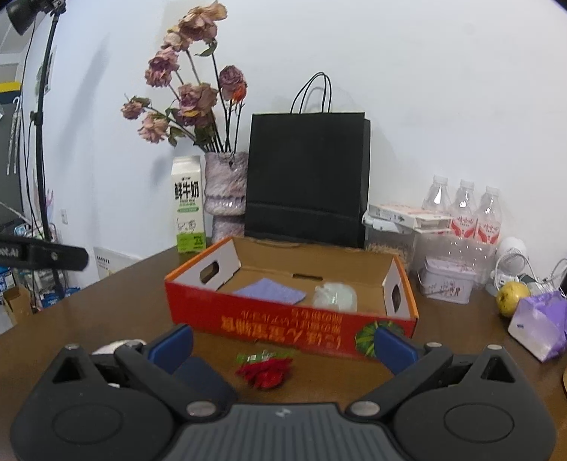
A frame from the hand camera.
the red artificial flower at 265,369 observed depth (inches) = 9.9
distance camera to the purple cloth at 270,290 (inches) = 18.5
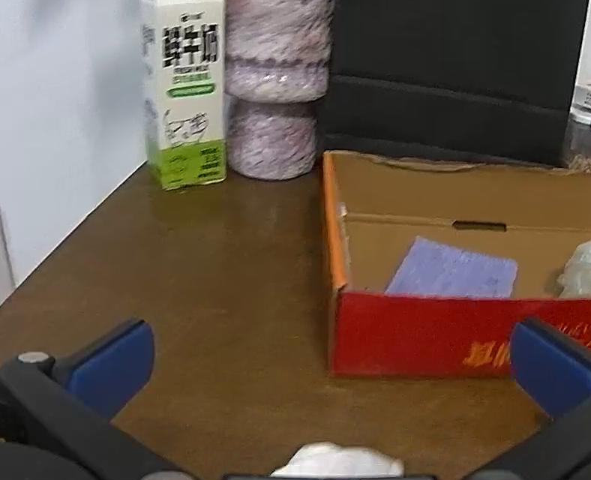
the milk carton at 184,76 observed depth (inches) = 21.2
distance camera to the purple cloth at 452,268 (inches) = 18.5
